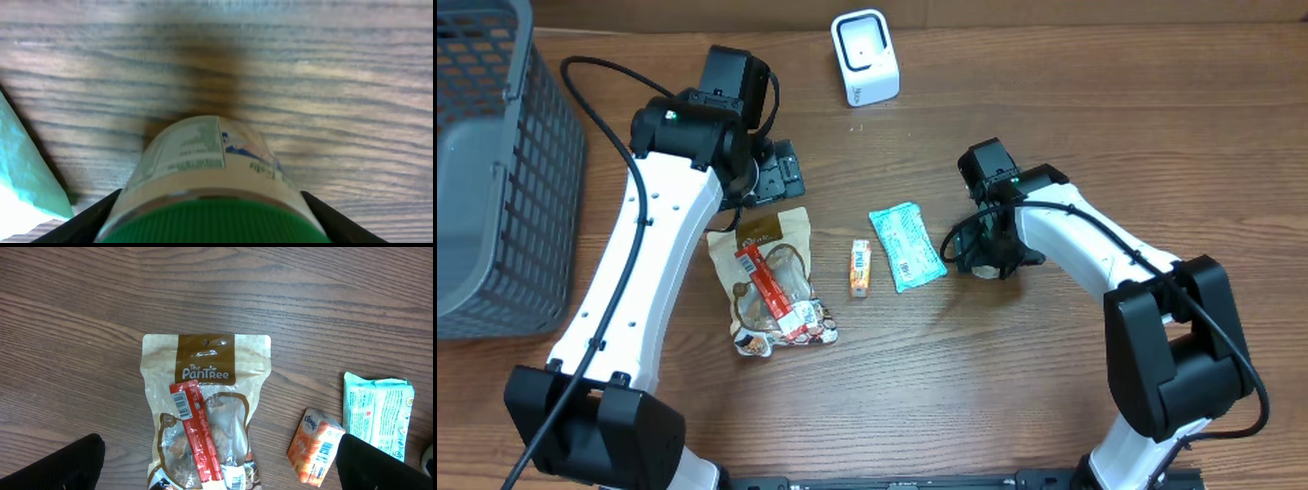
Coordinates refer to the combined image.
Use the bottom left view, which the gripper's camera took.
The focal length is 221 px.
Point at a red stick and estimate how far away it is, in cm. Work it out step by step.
Location: (196, 433)
Opposite edges: (186, 435), (209, 428)
Span in pixels = sqrt((209 - 186)^2 + (435 - 428)^2) = 24 px
Real span ≈ 2.7 cm
Distance from the camera = focal length * real span / span in pixels = 221 * 2.7 / 24 = 24.9 cm
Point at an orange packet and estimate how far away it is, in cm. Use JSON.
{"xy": [316, 445], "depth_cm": 24.1}
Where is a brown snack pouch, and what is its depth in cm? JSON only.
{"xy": [202, 375], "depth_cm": 25.3}
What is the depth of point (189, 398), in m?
0.249
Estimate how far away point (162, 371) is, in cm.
25.6
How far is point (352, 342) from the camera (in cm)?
27.3
